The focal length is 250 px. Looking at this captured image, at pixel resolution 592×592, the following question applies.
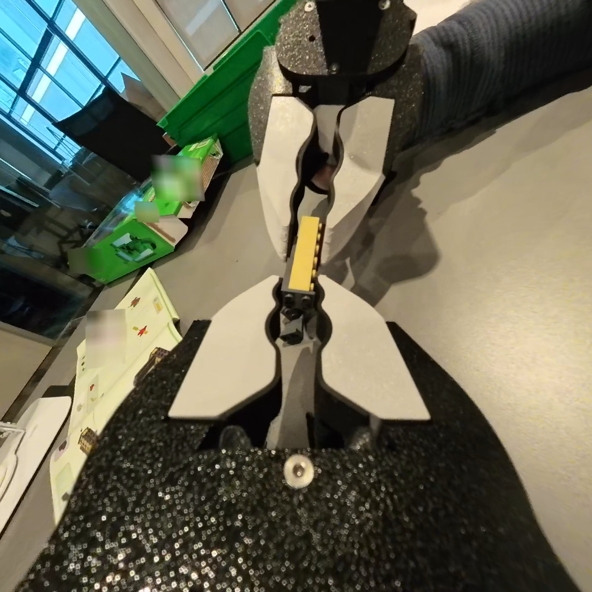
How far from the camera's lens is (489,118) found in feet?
0.671

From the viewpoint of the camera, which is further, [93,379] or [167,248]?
[167,248]

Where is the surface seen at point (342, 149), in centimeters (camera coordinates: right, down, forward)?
(2.5, -7.8, 13.4)

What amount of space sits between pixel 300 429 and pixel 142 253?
427 millimetres

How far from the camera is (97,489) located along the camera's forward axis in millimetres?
50

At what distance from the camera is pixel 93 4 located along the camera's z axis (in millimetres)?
2764

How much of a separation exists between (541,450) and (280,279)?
0.124 metres

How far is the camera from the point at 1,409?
8.266 ft

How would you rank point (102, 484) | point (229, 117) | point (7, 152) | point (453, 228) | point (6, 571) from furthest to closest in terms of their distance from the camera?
point (7, 152), point (229, 117), point (6, 571), point (453, 228), point (102, 484)

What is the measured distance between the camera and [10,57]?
339.8 cm

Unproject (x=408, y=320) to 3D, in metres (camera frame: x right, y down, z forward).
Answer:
(0.066, 0.014, 0.150)

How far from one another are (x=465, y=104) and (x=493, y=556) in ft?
0.865

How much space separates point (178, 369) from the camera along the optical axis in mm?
75

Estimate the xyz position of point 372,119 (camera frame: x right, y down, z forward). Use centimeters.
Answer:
(4.0, -9.3, 13.2)

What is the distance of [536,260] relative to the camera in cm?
13.1

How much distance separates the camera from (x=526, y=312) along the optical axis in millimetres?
121

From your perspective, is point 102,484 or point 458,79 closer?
point 102,484

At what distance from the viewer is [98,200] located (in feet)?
10.424

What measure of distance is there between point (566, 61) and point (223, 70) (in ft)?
1.301

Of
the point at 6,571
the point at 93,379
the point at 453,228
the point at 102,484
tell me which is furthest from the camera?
the point at 93,379

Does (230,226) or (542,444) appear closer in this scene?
(542,444)

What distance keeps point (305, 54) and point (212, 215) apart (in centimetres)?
32.7

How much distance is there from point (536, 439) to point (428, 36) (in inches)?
10.17
